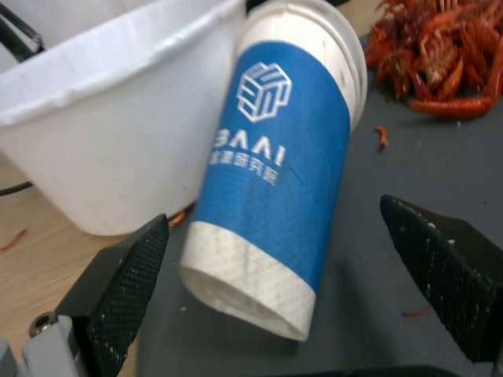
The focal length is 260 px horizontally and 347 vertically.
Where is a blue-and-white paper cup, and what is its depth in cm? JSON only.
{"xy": [278, 173], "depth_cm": 10.8}
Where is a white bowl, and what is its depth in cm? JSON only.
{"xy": [105, 136], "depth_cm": 13.3}
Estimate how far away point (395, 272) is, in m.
0.133
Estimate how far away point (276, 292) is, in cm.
9.8
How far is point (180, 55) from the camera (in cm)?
13.3
